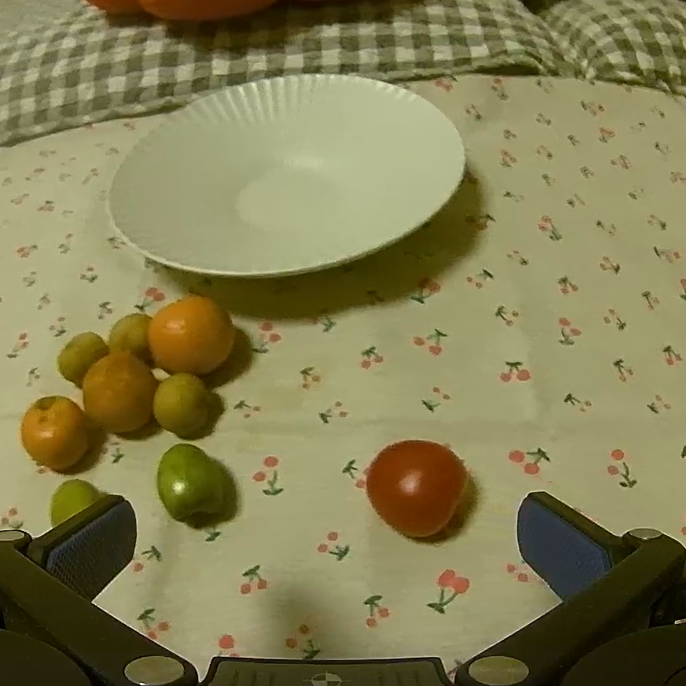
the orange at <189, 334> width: 4.0 cm
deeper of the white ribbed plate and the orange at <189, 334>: the white ribbed plate
